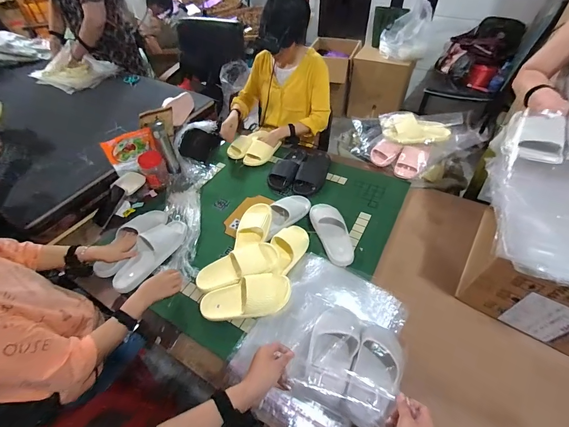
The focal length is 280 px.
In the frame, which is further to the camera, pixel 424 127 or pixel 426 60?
pixel 426 60

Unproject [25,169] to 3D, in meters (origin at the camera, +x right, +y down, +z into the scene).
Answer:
(-0.915, -0.155, 0.996)

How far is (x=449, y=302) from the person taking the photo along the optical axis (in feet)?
2.597

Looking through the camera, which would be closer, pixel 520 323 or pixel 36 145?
pixel 520 323

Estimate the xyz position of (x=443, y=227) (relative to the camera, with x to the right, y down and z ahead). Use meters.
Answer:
(0.514, 0.045, 0.915)

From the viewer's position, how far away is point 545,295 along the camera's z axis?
0.593m

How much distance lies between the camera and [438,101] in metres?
2.095

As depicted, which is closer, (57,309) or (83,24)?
(57,309)

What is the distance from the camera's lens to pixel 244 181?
114.2cm

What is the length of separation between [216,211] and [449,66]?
1871mm

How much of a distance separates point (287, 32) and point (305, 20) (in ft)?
0.426

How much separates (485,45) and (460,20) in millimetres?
228

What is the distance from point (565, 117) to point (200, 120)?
4.005ft

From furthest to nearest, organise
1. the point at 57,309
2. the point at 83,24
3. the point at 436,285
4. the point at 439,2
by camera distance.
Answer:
the point at 439,2 → the point at 83,24 → the point at 436,285 → the point at 57,309

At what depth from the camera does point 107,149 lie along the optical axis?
95.7cm

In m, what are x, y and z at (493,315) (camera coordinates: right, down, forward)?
(0.525, 0.255, 0.708)

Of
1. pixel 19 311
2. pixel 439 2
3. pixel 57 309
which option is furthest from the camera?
pixel 439 2

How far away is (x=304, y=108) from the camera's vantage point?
1.273 m

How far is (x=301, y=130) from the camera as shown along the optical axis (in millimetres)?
1243

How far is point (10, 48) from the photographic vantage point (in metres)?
1.586

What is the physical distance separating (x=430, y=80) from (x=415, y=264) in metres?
1.834

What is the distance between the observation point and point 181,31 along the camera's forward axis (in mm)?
1829

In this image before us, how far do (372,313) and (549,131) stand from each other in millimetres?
626
